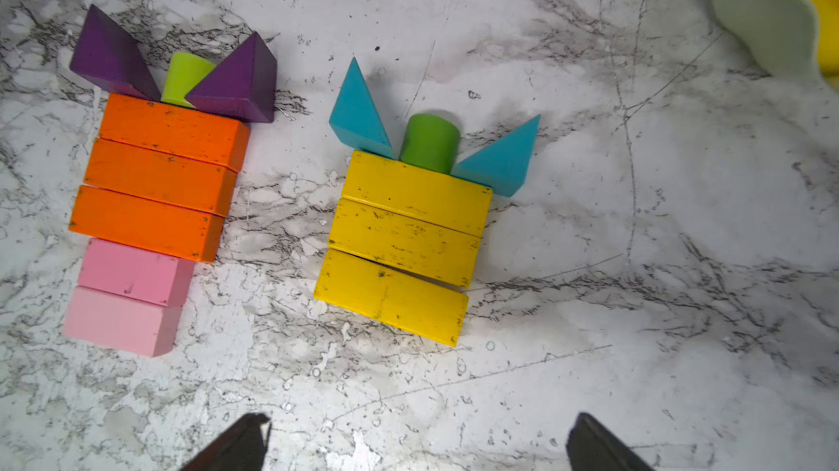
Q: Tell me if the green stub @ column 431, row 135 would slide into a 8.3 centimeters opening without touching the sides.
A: yes
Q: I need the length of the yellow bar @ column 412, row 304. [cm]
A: 9.0
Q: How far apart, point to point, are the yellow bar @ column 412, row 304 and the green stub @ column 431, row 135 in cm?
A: 9.8
